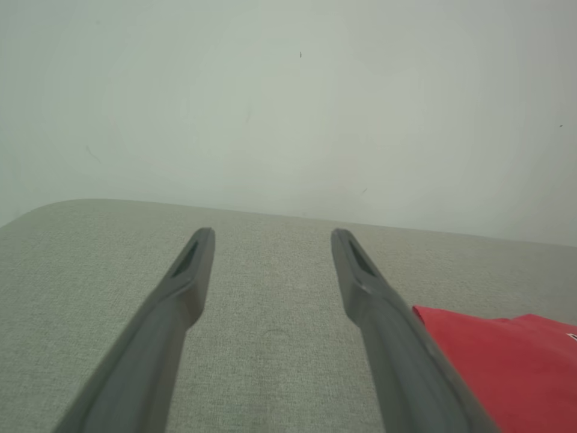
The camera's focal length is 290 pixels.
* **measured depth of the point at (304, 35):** 52.3 cm.
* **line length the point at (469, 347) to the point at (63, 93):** 71.5 cm.
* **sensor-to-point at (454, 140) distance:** 62.7 cm.
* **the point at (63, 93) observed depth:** 51.4 cm.
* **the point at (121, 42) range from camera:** 49.3 cm.
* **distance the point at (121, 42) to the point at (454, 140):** 66.8 cm.
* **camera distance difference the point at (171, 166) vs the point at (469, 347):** 37.5 cm.
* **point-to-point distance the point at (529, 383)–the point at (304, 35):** 55.8 cm.
